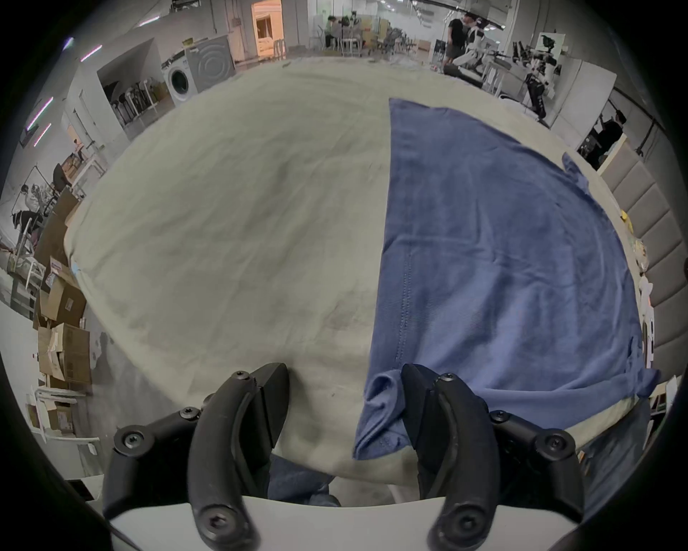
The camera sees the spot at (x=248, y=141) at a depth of 20 centimeters.
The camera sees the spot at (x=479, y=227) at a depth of 15 centimeters.
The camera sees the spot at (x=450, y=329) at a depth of 12 centimeters.
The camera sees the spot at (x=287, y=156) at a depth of 18 centimeters.
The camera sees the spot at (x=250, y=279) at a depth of 13 centimeters.
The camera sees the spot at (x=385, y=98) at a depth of 26 centimeters.
